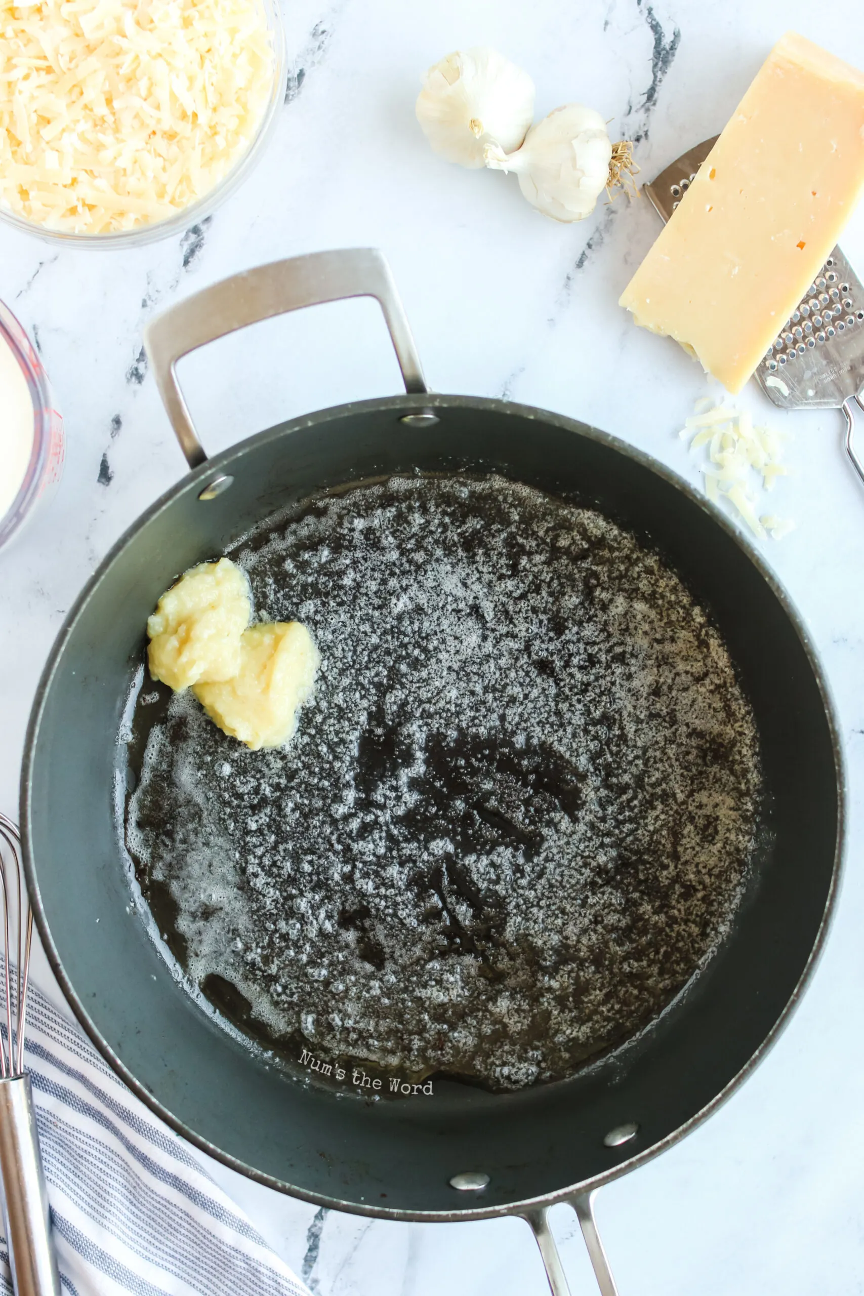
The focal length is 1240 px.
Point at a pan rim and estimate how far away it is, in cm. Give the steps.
Position in the image: (422, 406)
Edges: (313, 1203), (545, 412)
Apparent size = √((545 - 313)² + (1203 - 412)²) = 824 px
Real size ≈ 30.6 cm
Depth = focal length · real size / apparent size = 1240 · 30.6 / 824 = 46.0 cm
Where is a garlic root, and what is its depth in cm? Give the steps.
Position in the image: (566, 162)
Edges: (487, 166), (632, 157)
Apparent size = √((632 - 487)² + (166 - 157)²) = 145 px
Real size ≈ 5.7 cm
Depth = focal length · real size / apparent size = 1240 · 5.7 / 145 = 48.7 cm
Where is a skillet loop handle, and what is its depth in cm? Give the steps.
Position in the image: (265, 305)
Edges: (149, 359), (393, 279)
Apparent size = √((393 - 149)² + (359 - 279)²) = 257 px
Real size ≈ 9.2 cm
Depth = focal length · real size / apparent size = 1240 · 9.2 / 257 = 44.4 cm
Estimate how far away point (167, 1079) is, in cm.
50.9
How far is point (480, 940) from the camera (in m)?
0.529
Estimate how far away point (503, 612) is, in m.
0.524
